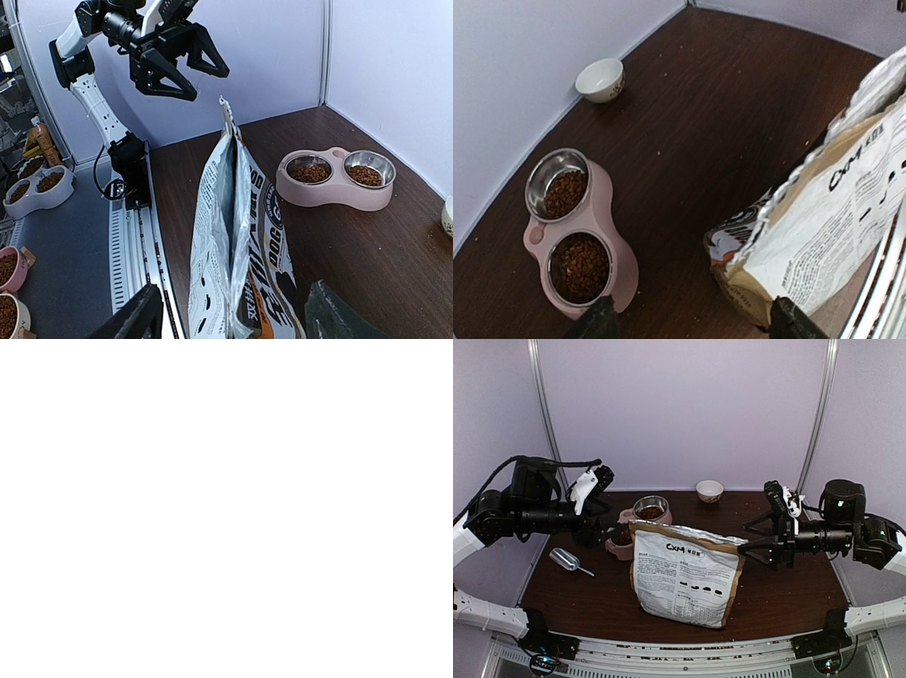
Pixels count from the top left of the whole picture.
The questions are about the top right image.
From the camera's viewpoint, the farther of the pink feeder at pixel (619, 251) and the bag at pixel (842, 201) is the pink feeder.
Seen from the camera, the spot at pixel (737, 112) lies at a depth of 0.534 m.
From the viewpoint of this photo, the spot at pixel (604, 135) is 0.577 m away.
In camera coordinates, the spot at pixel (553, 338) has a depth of 0.377 m.
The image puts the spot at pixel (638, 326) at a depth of 0.369 m.
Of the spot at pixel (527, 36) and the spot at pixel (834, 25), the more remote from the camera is the spot at pixel (834, 25).
